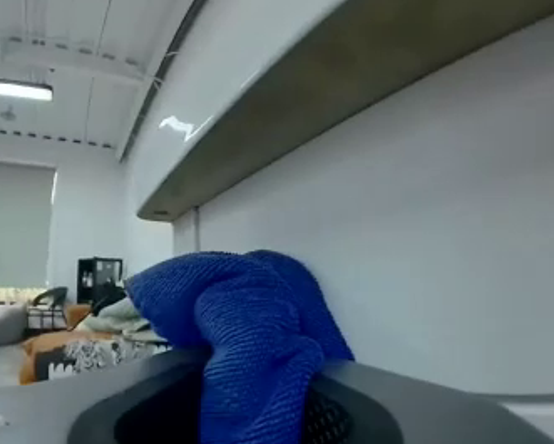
(1) Depth estimate for pixel (46, 123), please. Measure in m. Round it. Answer in a sentence.
Solution: The camera sees pixel (46, 123) at a depth of 2.5 m.
(2) Let me know the depth of pixel (141, 258). Measure in m. Round it. Answer in a sentence.
Solution: Measured from the camera, pixel (141, 258) is 2.3 m away.
(3) Can you tell me whether pixel (213, 332) or pixel (24, 191) is closer to the camera? Answer in a sentence.
Solution: Between pixel (213, 332) and pixel (24, 191), the lens is nearest to pixel (213, 332).
(4) depth from camera for pixel (171, 76)
Measure in m. Round it. Answer in a sentence.
Solution: Pixel (171, 76) has a depth from the camera of 2.0 m.
(5) How much more distant from the viewpoint is pixel (106, 235) than the cloth at pixel (246, 327)? Measure in m. Round it. Answer in a sentence.
Solution: With the cloth at pixel (246, 327) set to zero depth, pixel (106, 235) sits at 3.1 m.
(6) Less than 0.04 m between the lens and pixel (420, 280)? True or false?
Solution: False.
